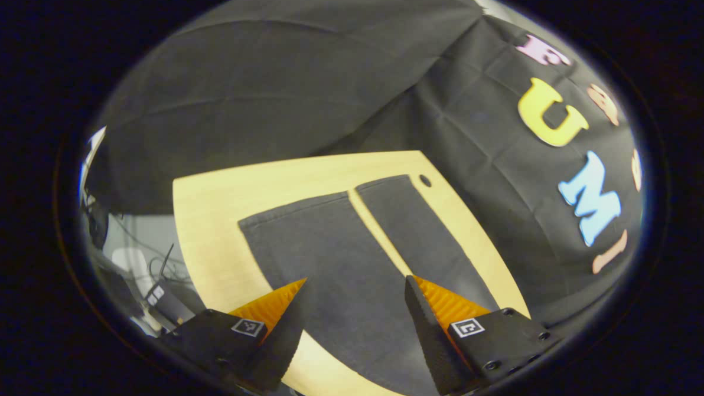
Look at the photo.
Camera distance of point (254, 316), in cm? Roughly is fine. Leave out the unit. 7
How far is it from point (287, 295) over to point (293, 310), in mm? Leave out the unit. 15
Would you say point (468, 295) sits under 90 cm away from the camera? Yes
